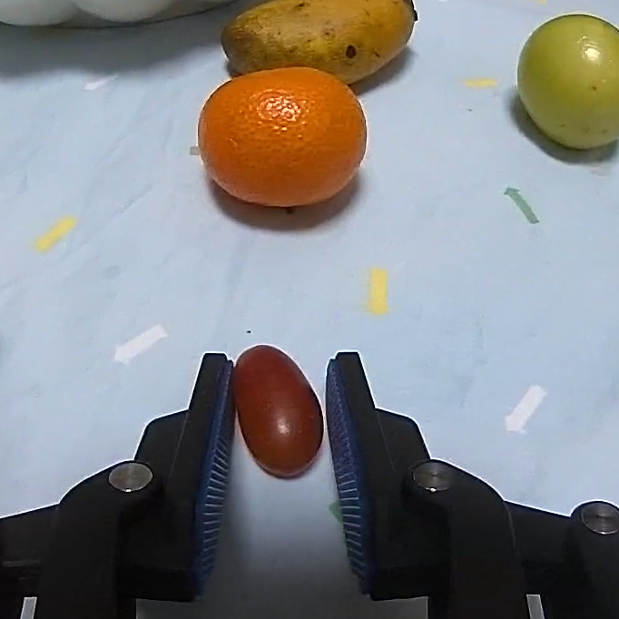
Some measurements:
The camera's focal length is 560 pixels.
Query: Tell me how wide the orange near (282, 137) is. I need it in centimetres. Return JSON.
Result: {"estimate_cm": 4.5}
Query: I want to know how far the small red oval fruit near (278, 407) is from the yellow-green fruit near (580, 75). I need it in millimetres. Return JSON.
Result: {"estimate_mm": 141}
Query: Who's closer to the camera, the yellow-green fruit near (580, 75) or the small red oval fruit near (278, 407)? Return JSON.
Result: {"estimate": "small red oval fruit"}
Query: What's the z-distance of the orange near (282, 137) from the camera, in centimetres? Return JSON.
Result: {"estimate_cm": 14.1}
